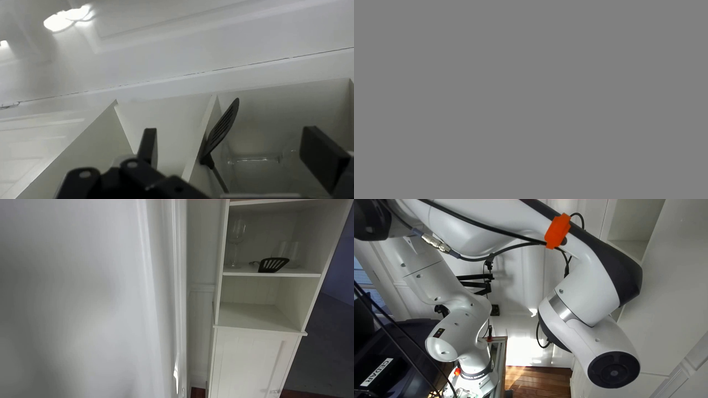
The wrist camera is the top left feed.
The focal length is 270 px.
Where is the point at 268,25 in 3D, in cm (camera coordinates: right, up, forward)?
(21.6, 17.5, 62.9)

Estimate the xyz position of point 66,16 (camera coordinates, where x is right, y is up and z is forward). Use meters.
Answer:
(-0.302, 0.229, 0.736)

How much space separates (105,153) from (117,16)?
35.8cm

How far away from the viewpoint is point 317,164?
0.139m

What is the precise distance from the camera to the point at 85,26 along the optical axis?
2.433 feet

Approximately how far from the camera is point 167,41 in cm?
71.3

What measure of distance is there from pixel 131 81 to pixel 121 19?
18.3cm

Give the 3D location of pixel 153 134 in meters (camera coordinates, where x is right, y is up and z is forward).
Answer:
(-0.012, -0.019, 0.142)

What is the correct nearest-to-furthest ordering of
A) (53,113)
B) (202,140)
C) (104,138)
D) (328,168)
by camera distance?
(328,168) < (202,140) < (104,138) < (53,113)

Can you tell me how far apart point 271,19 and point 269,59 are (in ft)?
0.325

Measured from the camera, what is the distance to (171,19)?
2.229 ft

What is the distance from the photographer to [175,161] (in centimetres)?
65.1

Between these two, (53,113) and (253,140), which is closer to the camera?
(253,140)

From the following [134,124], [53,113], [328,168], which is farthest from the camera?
[53,113]

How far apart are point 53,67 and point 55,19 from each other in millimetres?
163

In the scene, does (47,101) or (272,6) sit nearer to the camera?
(272,6)

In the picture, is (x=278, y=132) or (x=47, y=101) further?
(x=47, y=101)

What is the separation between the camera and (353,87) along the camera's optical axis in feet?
1.432

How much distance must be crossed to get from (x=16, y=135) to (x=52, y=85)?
275 mm

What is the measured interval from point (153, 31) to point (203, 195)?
65.9cm

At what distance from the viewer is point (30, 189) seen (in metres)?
0.418

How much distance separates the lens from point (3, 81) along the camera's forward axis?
93.2 cm

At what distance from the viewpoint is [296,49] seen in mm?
640
